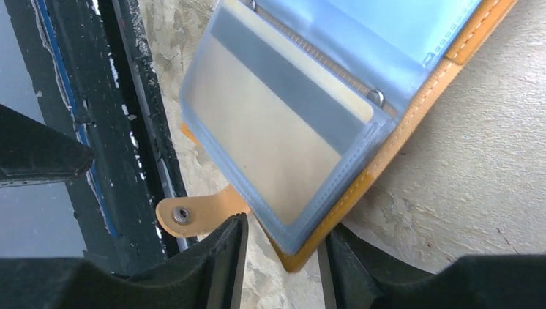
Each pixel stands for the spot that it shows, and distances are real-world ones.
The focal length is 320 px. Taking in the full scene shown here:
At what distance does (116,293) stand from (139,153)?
0.192m

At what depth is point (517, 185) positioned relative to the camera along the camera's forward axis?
10.5 cm

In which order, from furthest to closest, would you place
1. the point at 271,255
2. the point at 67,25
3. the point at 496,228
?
the point at 67,25, the point at 271,255, the point at 496,228

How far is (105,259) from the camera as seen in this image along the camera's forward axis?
0.284 meters

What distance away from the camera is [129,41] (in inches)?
8.36

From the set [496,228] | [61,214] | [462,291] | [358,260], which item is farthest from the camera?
[61,214]

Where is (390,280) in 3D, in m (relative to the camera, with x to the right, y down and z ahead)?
(0.024, 0.026, 0.064)

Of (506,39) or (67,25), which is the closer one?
(506,39)

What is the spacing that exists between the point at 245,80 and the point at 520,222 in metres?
0.114

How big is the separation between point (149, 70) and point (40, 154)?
0.112 meters

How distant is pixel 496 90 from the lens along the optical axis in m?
0.100

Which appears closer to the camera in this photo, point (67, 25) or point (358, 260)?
point (358, 260)

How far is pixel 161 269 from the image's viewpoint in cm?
8.1

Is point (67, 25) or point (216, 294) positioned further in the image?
point (67, 25)

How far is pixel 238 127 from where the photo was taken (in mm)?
132

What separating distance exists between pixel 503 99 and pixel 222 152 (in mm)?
107

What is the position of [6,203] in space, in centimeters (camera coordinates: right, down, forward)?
(-31.5, 5.8, 38.7)

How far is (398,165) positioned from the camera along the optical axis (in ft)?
0.413

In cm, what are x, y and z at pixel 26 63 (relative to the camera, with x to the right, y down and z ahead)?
(-19.9, -7.4, 26.1)

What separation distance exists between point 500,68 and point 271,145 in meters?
0.081

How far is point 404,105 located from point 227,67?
74 millimetres

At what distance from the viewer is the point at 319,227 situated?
0.373 feet

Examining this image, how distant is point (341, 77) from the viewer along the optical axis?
107 mm
